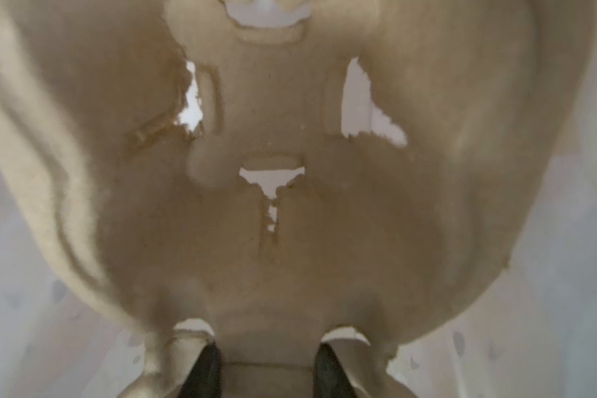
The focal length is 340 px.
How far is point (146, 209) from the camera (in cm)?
9.8
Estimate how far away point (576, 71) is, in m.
0.060
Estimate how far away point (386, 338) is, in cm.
9.1
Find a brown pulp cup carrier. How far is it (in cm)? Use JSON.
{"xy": [161, 231], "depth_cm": 10.2}
